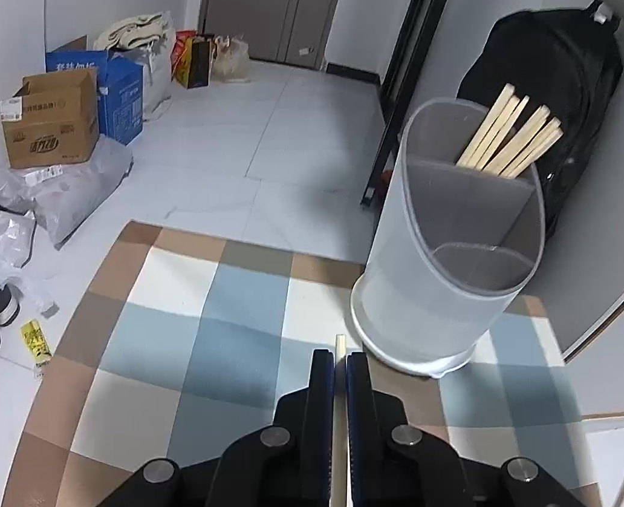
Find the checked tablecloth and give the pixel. x=193, y=374
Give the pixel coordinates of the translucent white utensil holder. x=450, y=247
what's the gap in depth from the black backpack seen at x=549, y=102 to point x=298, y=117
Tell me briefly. Estimated 125.9 cm.
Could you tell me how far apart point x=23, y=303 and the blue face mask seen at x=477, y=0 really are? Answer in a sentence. I can't tell, because I don't see any blue face mask.
